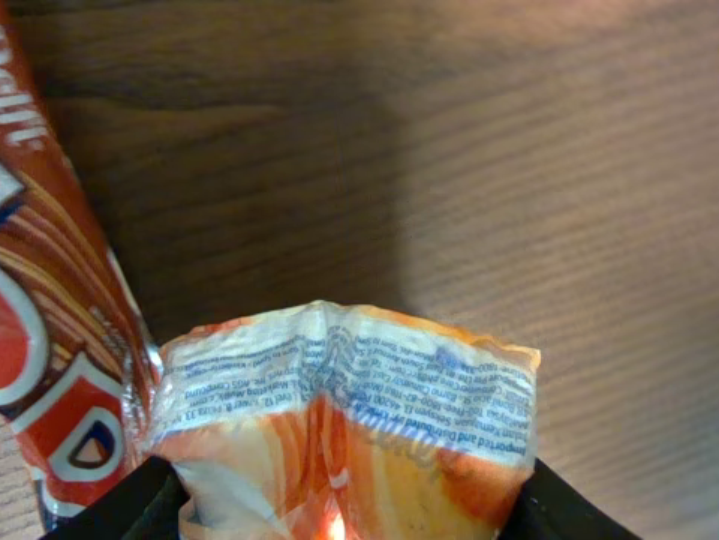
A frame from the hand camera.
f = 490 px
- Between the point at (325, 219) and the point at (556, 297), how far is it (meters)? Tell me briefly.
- roughly 0.068 m
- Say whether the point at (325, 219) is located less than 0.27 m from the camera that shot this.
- yes
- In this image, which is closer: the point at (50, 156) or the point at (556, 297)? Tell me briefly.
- Closer: the point at (50, 156)
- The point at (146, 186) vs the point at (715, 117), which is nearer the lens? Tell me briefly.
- Closer: the point at (146, 186)
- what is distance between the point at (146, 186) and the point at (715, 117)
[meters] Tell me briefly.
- It comes to 0.147 m.
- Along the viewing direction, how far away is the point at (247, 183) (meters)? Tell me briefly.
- 0.106 m.
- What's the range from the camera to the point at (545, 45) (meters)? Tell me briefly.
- That's 0.116 m.
